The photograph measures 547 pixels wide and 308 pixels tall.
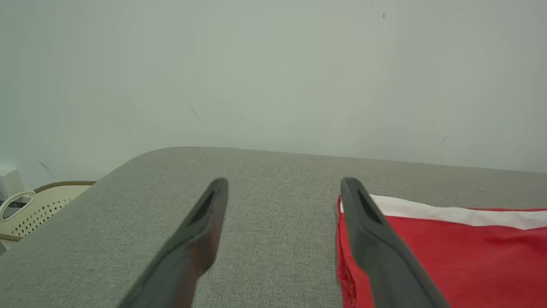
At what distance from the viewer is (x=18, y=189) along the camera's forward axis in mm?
719

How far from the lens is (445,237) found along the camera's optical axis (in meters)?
0.26

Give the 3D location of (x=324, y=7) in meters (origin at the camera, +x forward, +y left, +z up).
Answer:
(0.553, -0.095, 0.276)

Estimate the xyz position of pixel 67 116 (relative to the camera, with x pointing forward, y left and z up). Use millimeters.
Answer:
(659, 477, 87)

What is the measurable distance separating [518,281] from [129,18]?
0.72 meters

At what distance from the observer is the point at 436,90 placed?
0.58 m

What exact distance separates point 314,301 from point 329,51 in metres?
0.49

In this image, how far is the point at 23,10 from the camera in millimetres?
589

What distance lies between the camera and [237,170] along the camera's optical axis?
40.8 cm

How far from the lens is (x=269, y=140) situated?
646 millimetres

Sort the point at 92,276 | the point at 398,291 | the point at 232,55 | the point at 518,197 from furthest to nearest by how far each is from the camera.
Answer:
the point at 232,55 → the point at 518,197 → the point at 92,276 → the point at 398,291

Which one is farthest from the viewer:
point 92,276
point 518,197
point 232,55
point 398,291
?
point 232,55

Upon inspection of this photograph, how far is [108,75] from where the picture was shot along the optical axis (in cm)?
62.1

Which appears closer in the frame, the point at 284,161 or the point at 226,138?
the point at 284,161

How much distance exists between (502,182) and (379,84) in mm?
288

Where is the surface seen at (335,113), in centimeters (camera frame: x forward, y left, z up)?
(61.6, -13.2, 8.6)

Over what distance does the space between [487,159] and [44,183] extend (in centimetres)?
109.0

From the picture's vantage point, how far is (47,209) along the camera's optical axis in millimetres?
699

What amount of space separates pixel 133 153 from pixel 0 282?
0.47 metres

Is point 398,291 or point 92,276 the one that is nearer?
point 398,291

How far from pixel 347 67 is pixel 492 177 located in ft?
1.07

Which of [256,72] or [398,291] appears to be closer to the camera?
[398,291]

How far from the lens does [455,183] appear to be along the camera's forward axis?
0.40 meters
